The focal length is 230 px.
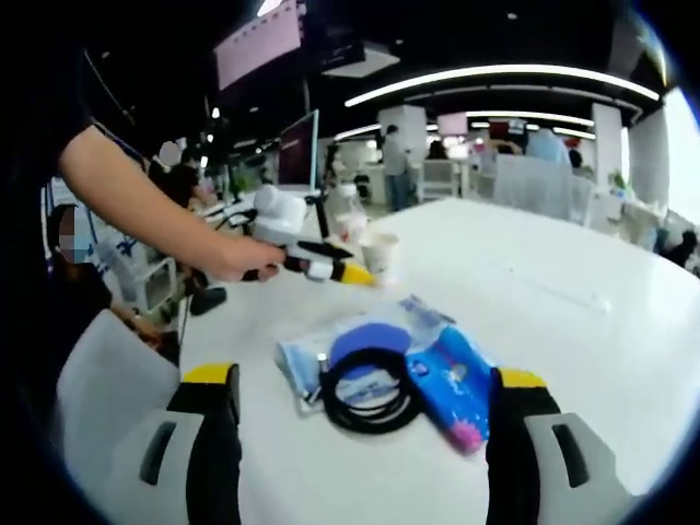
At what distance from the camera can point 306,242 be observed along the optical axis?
36.6 cm

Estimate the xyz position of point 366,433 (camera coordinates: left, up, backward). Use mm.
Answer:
(-6, -163, -184)

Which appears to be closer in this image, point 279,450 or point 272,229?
point 279,450

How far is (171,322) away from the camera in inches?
50.69

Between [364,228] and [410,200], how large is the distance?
126.01 inches

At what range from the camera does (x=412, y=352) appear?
0.239 metres

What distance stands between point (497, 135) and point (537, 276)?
10.377ft

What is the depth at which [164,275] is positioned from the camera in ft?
4.135

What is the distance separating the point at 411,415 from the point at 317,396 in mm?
100

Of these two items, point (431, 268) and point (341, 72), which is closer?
point (431, 268)

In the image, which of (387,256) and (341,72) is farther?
(341,72)

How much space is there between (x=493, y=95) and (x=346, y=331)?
636.0 centimetres

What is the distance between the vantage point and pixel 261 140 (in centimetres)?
440.9

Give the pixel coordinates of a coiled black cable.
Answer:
[370, 391]

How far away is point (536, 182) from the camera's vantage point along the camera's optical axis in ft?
2.871

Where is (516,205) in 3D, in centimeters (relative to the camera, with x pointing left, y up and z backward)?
(-82.1, 32.3, -98.8)

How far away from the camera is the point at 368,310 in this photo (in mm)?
369

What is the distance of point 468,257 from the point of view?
19.04 inches
